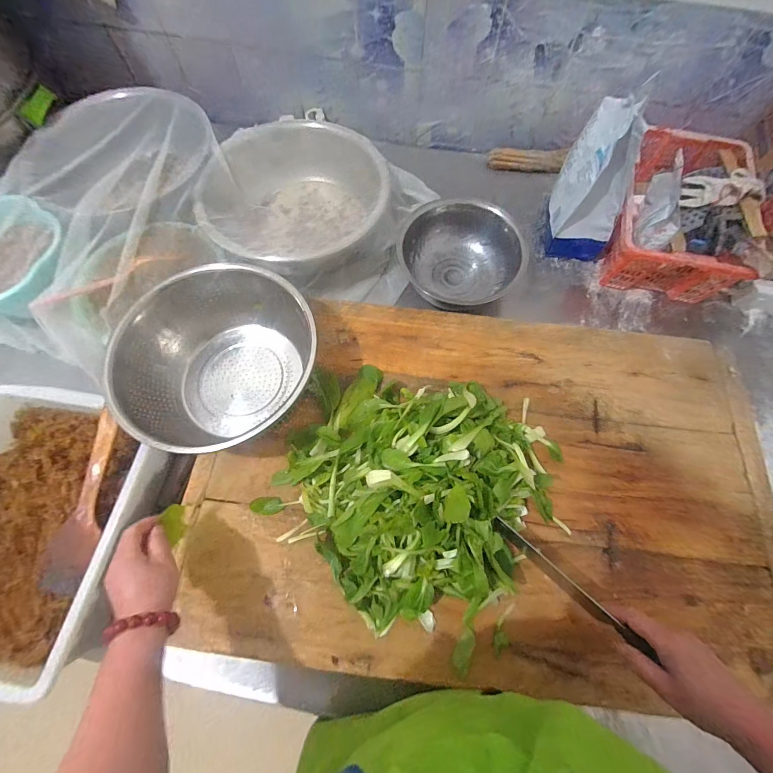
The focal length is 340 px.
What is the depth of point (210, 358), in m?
0.487
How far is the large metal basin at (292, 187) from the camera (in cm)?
74.0
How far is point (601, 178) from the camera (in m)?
0.647
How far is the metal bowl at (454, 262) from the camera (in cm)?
72.4
